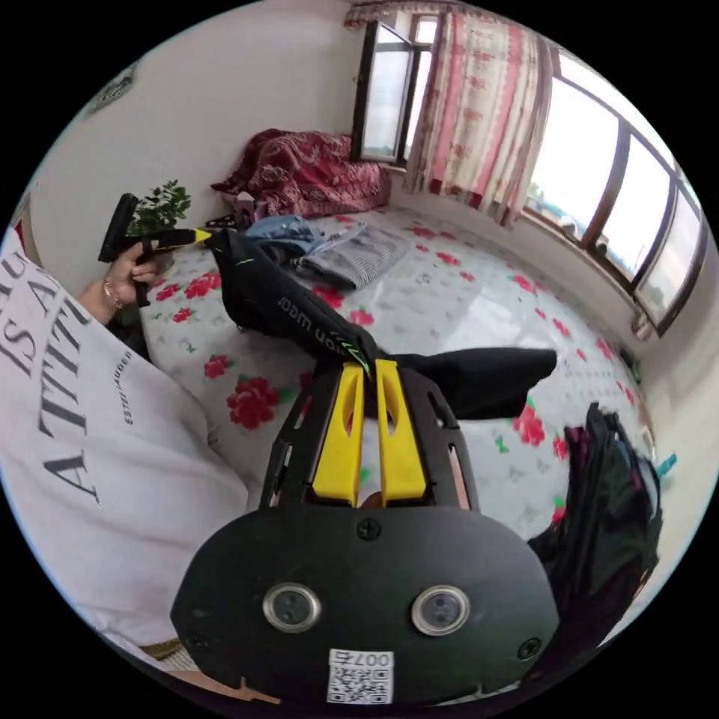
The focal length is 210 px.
Seen from the camera, the point at 422,203 lies at a depth of 126.7 centimetres.
Checking the point at 455,224 against the point at 210,421, the one with less depth is the point at 210,421.
The camera is separated from the point at 519,511 by 32.3 centimetres.
The distance between the lens and the point at 320,211 is 111.8 centimetres.
The range from the camera to the point at 350,199 is 117.5 centimetres.
The distance between the lens and the point at 232,209 is 102.6 centimetres.
The vector from the point at 519,511 to the point at 350,199 has a length of 176.0 centimetres.
